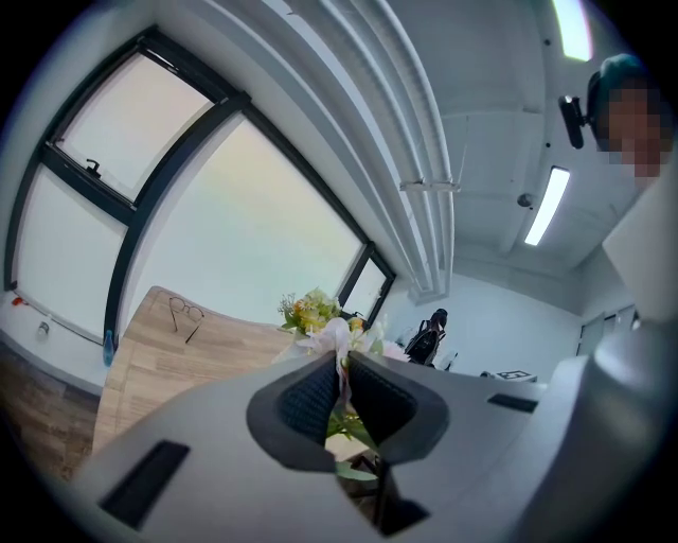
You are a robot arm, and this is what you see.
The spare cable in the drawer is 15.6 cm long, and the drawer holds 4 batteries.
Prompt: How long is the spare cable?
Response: 15.6 cm

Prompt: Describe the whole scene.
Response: A gripper with dark jaw pads is holding or reaching around a bunch of flowers in a white room, seen through a wide fisheye lens. A wooden table with a pair of glasses on it stands to the left, near large dark-framed windows. Pipes and bright lights run along the ceiling, and part of a person with a blurred face is at the upper right.

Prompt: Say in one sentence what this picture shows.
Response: It shows a fisheye view of a gripper at a bunch of flowers, beside a wooden table in a bright room with large windows.

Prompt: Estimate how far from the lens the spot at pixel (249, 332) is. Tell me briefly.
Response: That's 0.63 m.

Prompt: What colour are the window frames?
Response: The window frames are dark grey, almost black.

